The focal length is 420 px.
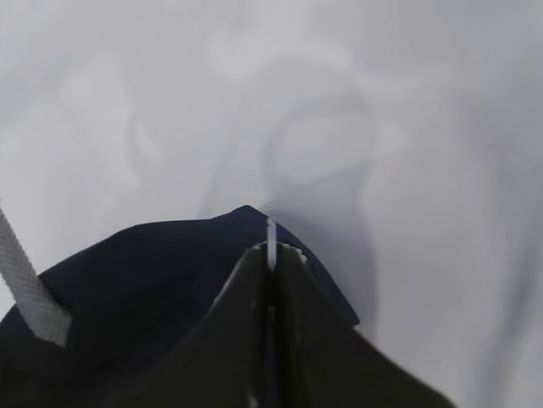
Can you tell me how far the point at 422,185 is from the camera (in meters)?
0.34

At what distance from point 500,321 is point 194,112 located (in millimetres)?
315

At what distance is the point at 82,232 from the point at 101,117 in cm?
12.2

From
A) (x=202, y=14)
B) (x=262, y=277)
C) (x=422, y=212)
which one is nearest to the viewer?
(x=262, y=277)

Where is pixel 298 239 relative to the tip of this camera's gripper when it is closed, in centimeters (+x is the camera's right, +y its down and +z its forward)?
(2.2, 1.7, 23.1)

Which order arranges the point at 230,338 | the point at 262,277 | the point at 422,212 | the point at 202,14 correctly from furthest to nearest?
the point at 202,14 → the point at 422,212 → the point at 262,277 → the point at 230,338

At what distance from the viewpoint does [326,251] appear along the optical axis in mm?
344

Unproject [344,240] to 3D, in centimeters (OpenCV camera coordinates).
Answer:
(5.8, 4.2, 34.2)

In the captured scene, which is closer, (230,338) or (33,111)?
(230,338)

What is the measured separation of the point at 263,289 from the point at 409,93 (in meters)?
0.30

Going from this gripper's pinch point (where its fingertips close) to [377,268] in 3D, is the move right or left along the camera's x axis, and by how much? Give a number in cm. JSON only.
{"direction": "right", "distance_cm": 8.3}

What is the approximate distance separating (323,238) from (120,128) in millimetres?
243

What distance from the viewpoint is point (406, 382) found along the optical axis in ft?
0.20

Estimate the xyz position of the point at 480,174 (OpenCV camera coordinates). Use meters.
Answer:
(0.161, -0.011, 0.326)

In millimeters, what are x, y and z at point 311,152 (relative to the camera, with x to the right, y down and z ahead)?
(34, -32, 368)

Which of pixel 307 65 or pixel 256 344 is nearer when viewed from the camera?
pixel 256 344

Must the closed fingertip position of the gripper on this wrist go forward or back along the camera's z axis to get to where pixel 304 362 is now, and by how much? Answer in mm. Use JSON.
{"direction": "back", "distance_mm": 54}

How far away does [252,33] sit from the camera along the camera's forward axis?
1.362 feet

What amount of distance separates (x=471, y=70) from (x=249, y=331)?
1.118 feet

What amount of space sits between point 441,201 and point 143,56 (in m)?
0.33

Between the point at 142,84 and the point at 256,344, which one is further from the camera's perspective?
the point at 142,84

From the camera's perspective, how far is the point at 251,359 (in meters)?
0.07

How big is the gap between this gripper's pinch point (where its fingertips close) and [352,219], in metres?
0.23

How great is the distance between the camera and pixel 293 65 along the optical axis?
1.292 ft

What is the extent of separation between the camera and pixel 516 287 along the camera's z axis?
0.30m

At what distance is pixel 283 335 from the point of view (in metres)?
0.09

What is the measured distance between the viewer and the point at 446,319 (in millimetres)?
309
